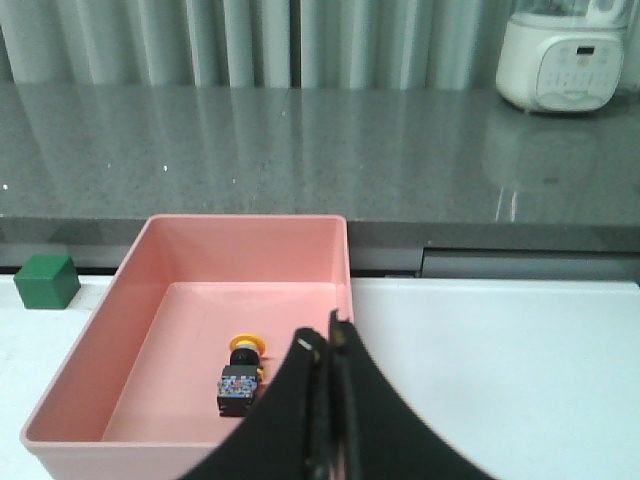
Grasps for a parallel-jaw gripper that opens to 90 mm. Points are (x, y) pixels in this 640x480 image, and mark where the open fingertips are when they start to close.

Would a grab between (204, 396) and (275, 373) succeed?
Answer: Yes

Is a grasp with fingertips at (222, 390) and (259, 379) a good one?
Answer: No

